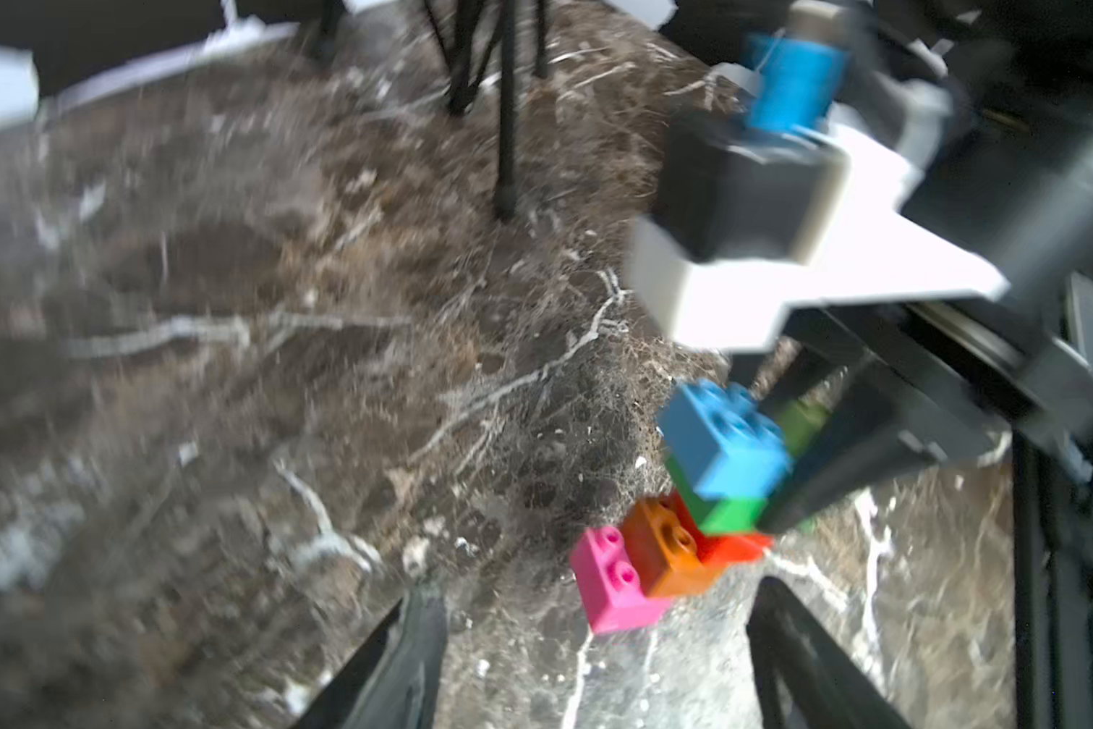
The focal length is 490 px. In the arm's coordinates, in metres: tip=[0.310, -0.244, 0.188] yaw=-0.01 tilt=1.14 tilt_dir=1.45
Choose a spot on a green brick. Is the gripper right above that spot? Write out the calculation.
Green brick: pixel (718, 515)
Where the gripper would land: (497, 670)
Offset right in the picture ≈ 0.060 m
Offset up in the picture ≈ 0.036 m
Picture right, in the arm's axes = (cos(yaw), sin(yaw)) = (cos(-0.01), sin(-0.01)) = (1.000, -0.010)
Picture up, in the arm's axes = (-sin(yaw), cos(yaw)) = (0.010, 1.000)
Move = offset right × picture right + offset up × picture up = 0.060 × (1.000, -0.010) + 0.036 × (0.010, 1.000) = (0.060, 0.035) m
New position = tip + move = (0.310, -0.244) + (0.060, 0.035) = (0.370, -0.209) m
Length of the move = √(0.060² + 0.035²) = 0.069 m
Lined up (within 0.02 m)? 0.069 ≥ 0.02, so no
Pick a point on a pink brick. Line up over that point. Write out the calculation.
Pink brick: pixel (617, 605)
Where the gripper would land: (497, 670)
Offset right in the picture ≈ 0.035 m
Offset up in the picture ≈ 0.014 m
Picture right, in the arm's axes = (cos(yaw), sin(yaw)) = (cos(-0.01), sin(-0.01)) = (1.000, -0.010)
Picture up, in the arm's axes = (-sin(yaw), cos(yaw)) = (0.010, 1.000)
Move = offset right × picture right + offset up × picture up = 0.035 × (1.000, -0.010) + 0.014 × (0.010, 1.000) = (0.035, 0.014) m
New position = tip + move = (0.310, -0.244) + (0.035, 0.014) = (0.345, -0.230) m
Length of the move = √(0.035² + 0.014²) = 0.038 m
Lined up before the move (within 0.02 m)? 0.038 ≥ 0.02, so no
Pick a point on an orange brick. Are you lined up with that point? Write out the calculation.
Orange brick: pixel (660, 548)
Where the gripper would land: (497, 670)
Offset right in the picture ≈ 0.050 m
Offset up in the picture ≈ 0.031 m
Picture right, in the arm's axes = (cos(yaw), sin(yaw)) = (cos(-0.01), sin(-0.01)) = (1.000, -0.010)
Picture up, in the arm's axes = (-sin(yaw), cos(yaw)) = (0.010, 1.000)
Move = offset right × picture right + offset up × picture up = 0.050 × (1.000, -0.010) + 0.031 × (0.010, 1.000) = (0.050, 0.030) m
New position = tip + move = (0.310, -0.244) + (0.050, 0.030) = (0.360, -0.214) m
Length of the move = √(0.050² + 0.030²) = 0.058 m
Lined up (within 0.02 m)? 0.058 ≥ 0.02, so no
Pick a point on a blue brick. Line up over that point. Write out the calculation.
Blue brick: pixel (723, 439)
Where the gripper would land: (497, 670)
Offset right in the picture ≈ 0.051 m
Offset up in the picture ≈ 0.049 m
Picture right, in the arm's axes = (cos(yaw), sin(yaw)) = (cos(-0.01), sin(-0.01)) = (1.000, -0.010)
Picture up, in the arm's axes = (-sin(yaw), cos(yaw)) = (0.010, 1.000)
Move = offset right × picture right + offset up × picture up = 0.051 × (1.000, -0.010) + 0.049 × (0.010, 1.000) = (0.051, 0.048) m
New position = tip + move = (0.310, -0.244) + (0.051, 0.048) = (0.361, -0.196) m
Length of the move = √(0.051² + 0.048²) = 0.070 m
Lined up before the move (within 0.02 m)? 0.070 ≥ 0.02, so no
